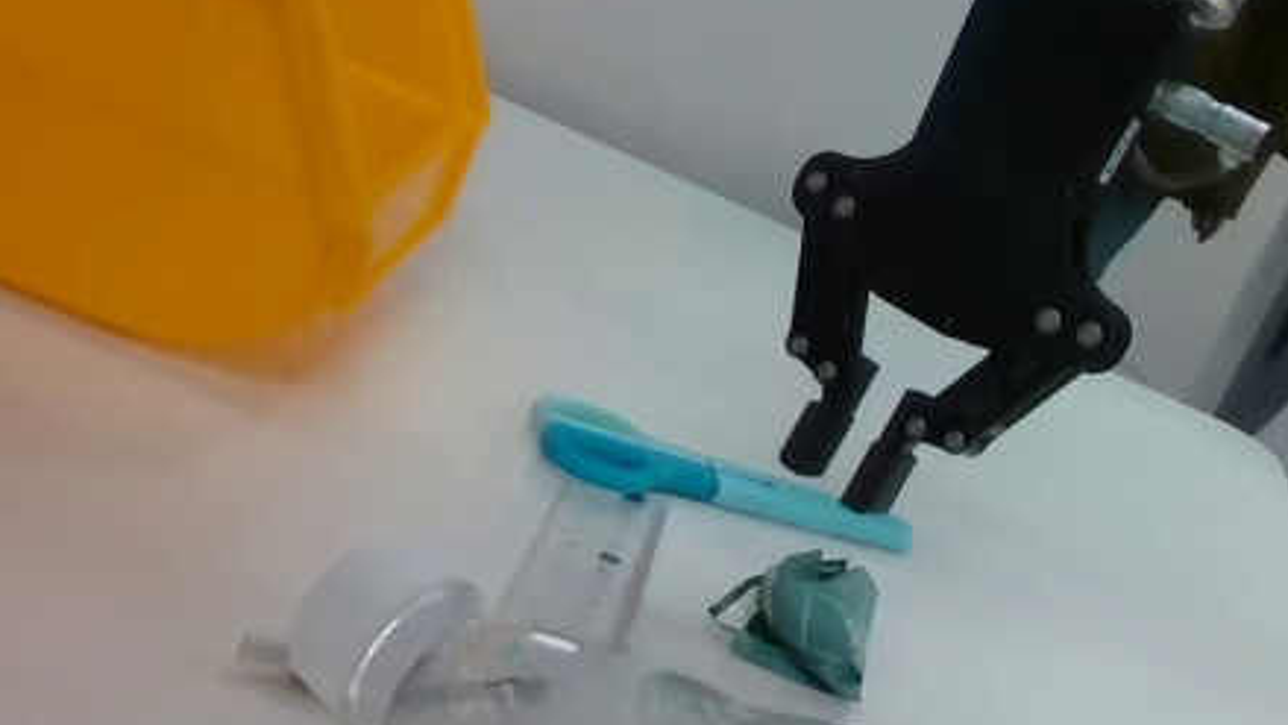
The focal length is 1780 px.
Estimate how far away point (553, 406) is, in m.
0.527
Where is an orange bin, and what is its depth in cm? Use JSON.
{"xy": [174, 98], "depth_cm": 42.3}
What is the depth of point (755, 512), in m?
0.521
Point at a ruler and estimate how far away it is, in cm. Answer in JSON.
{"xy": [579, 582], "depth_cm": 44.5}
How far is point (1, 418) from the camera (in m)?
0.415
